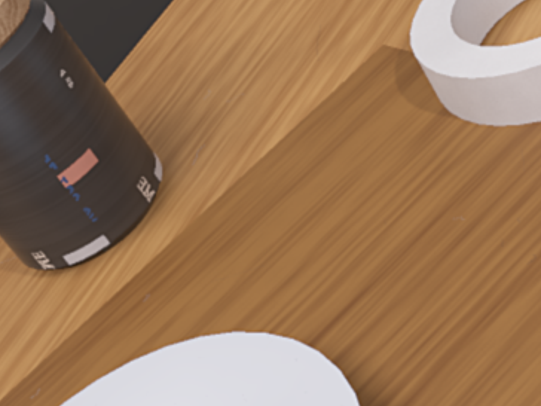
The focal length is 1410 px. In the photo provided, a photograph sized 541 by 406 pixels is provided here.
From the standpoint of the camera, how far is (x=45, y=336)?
58.8 cm

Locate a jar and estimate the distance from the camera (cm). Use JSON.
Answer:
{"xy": [18, 118], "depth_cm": 57.0}

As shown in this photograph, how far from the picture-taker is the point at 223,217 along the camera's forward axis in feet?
1.914

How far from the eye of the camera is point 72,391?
0.545 meters

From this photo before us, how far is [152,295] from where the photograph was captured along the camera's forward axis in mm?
567

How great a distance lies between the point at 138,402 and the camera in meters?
0.496

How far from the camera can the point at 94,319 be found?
57.6 cm
